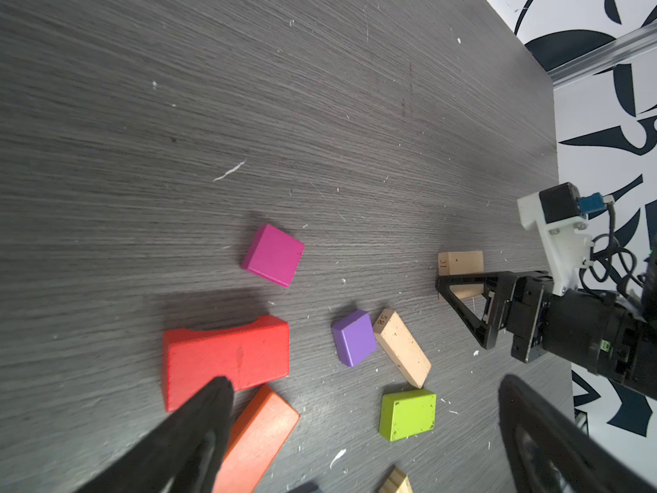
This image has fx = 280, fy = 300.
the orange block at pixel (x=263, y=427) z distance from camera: 17 cm
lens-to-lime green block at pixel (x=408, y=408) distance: 25 cm
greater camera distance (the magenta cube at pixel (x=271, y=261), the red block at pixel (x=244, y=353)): the magenta cube
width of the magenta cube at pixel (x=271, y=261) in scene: 3 cm
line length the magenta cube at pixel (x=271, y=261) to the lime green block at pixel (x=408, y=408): 18 cm
